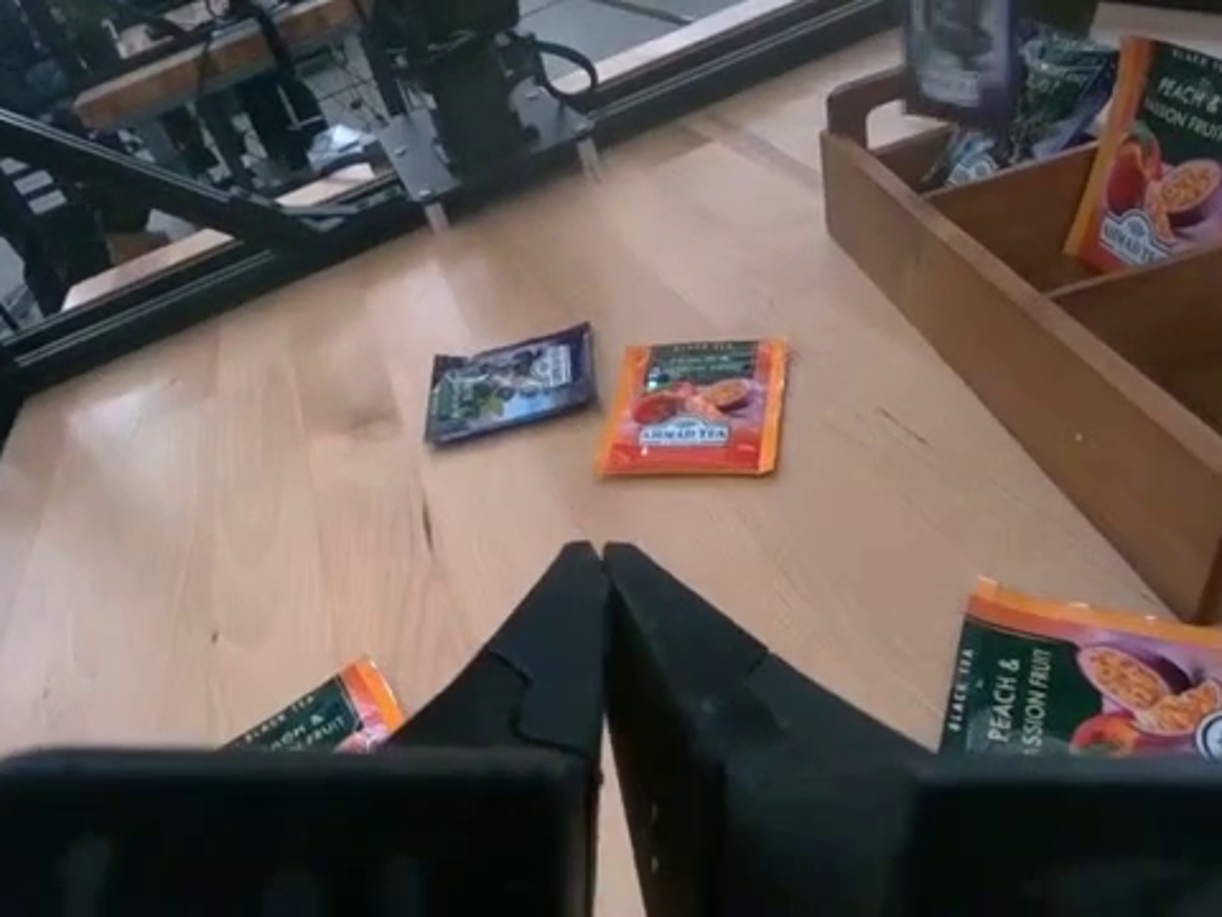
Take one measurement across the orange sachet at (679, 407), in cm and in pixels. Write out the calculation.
True size ≈ 6.4 cm
Edges: (612, 407), (780, 407)
Size in pixels = 780 − 612 = 168 px
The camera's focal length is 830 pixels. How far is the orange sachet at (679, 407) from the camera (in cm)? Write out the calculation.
Distance from the camera = focal length × true size / size in pixels = 830 × 6.4 / 168 = 31.6 cm
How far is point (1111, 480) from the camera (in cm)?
21.4
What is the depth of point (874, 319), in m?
0.327
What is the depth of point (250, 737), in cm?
25.6
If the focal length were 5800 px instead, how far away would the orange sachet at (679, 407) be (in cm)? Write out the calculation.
Distance from the camera = focal length × true size / size in pixels = 5800 × 6.4 / 168 = 221.0 cm
